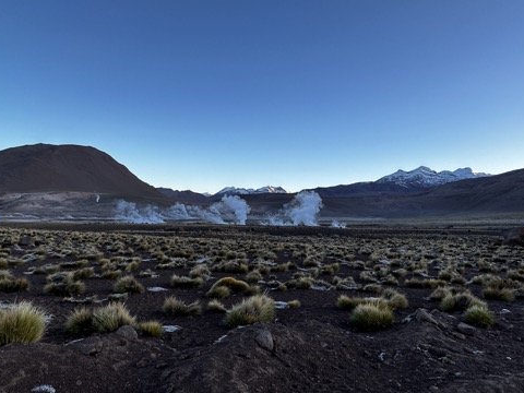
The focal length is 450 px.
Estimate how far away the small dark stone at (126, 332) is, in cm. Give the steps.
Edge pixels: (116, 330), (137, 338)
Actual size: about 35.8 cm
Size in pixels = sqrt((137 - 116)^2 + (338 - 330)^2) = 22 px
Depth = focal length * actual size / size in pixels = 450 * 35.8 / 22 = 732.3 cm
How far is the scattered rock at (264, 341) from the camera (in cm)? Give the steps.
Edge pixels: (267, 329), (267, 350)
Actual size: about 31.6 cm
Size in pixels = 350 - 329 = 21 px
Depth = focal length * actual size / size in pixels = 450 * 31.6 / 21 = 677.1 cm
